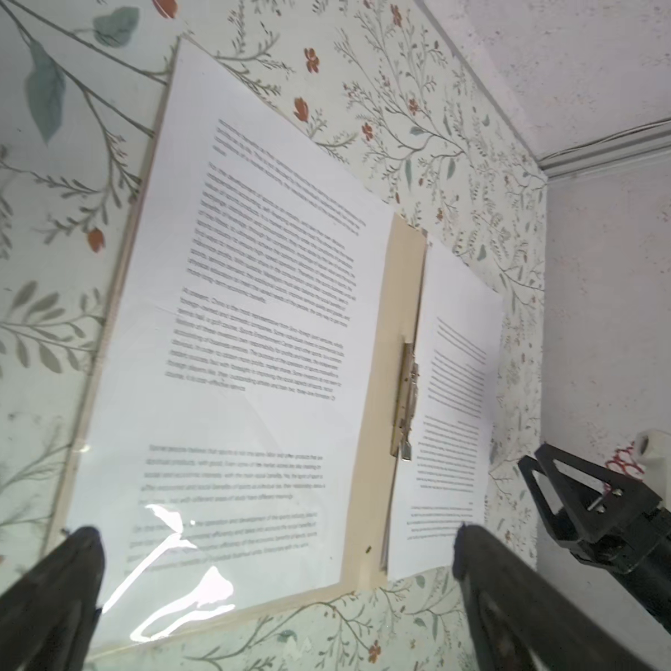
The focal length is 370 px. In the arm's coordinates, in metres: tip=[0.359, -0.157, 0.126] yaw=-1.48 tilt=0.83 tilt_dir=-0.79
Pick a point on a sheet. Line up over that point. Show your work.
Sheet: pixel (437, 499)
Spot straight below the gripper: (120, 446)
Offset right in the picture ≈ 0.327 m
Offset up in the picture ≈ -0.111 m
Picture right, in the arm's axes = (cos(yaw), sin(yaw)) = (cos(-1.48), sin(-1.48)) = (0.091, -0.996)
Picture up, in the arm's axes = (-sin(yaw), cos(yaw)) = (0.996, 0.091)
Move = offset right × picture right + offset up × picture up = 0.327 × (0.091, -0.996) + (-0.111) × (0.996, 0.091) = (-0.081, -0.336) m
New position = tip + move = (0.359, -0.157) + (-0.081, -0.336) = (0.278, -0.493) m
Distance to move = √((-0.081)² + (-0.336)²) = 0.346 m
Lined up before the move (within 0.02 m)? 0.346 ≥ 0.02, so no
